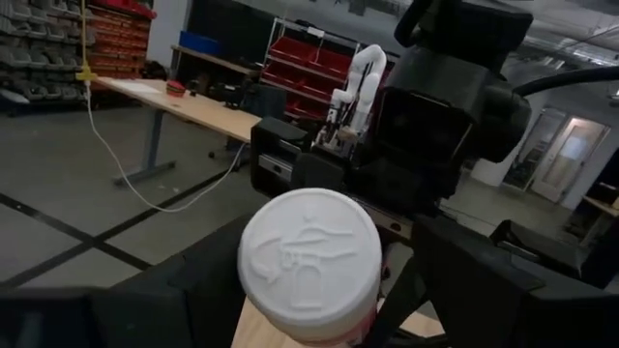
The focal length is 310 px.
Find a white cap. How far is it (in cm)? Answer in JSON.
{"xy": [310, 256], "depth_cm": 8.1}
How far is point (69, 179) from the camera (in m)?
2.38
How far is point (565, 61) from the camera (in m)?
4.37
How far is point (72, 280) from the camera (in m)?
1.59
